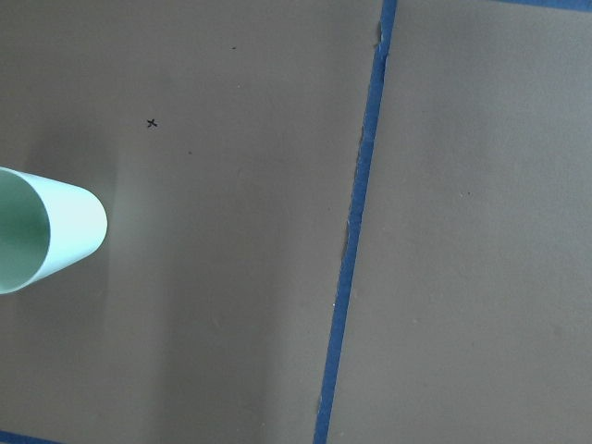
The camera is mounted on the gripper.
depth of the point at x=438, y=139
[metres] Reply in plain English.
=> The camera sees the point at x=438, y=139 at a depth of 0.312 m.
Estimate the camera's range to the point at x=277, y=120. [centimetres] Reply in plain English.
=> From where the picture was taken, the point at x=277, y=120 is about 32.0 cm away.
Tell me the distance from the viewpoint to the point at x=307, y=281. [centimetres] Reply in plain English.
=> From the lens, the point at x=307, y=281 is about 32.5 cm away.
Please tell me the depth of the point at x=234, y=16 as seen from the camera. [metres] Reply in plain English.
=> The estimated depth of the point at x=234, y=16 from the camera is 0.318 m.
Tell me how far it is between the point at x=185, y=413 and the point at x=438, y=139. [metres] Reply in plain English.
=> Going straight from the point at x=185, y=413 to the point at x=438, y=139 covers 0.287 m.
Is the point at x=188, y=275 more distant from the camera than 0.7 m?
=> nope
